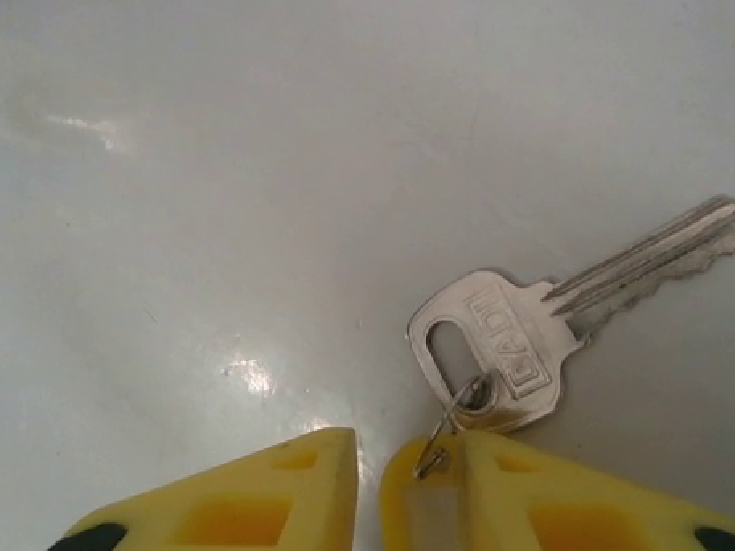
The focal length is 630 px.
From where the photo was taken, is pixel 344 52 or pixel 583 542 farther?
pixel 344 52

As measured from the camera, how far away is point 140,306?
12.8cm

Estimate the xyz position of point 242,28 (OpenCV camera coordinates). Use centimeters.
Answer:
(-2.4, -4.8, 12.0)

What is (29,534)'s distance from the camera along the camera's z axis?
138 mm

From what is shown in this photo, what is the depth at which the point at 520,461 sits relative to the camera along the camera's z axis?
8.2cm

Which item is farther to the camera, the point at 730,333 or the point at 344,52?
the point at 344,52

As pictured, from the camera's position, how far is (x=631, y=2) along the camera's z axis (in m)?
0.092

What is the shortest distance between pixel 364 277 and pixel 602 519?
0.175 feet

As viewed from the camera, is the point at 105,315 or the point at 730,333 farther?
the point at 105,315

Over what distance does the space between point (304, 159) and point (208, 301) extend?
33 mm

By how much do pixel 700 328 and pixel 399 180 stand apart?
0.052 meters

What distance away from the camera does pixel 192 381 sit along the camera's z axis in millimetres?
123

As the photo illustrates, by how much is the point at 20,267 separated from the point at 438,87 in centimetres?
10.0

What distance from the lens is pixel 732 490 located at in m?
0.086

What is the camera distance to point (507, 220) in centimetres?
9.9

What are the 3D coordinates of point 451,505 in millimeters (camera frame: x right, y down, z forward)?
(13, 36, 102)

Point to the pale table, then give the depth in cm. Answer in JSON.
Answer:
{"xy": [208, 87], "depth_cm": 12.3}

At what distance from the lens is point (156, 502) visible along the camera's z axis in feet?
0.237
